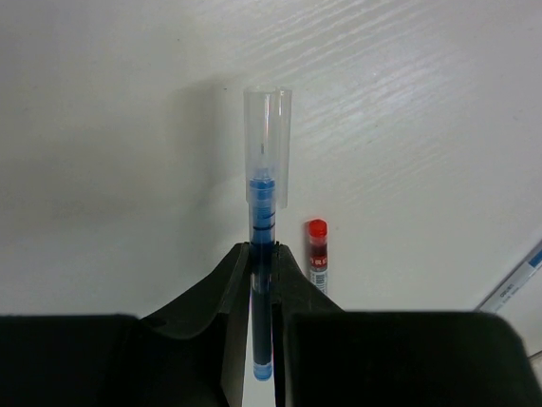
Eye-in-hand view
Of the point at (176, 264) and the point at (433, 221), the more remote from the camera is the point at (433, 221).
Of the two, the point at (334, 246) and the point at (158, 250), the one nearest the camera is the point at (158, 250).
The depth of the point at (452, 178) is 20.7 centimetres.
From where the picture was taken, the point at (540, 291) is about 29.1 centimetres away.
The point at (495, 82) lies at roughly 18.2 centimetres from the camera.
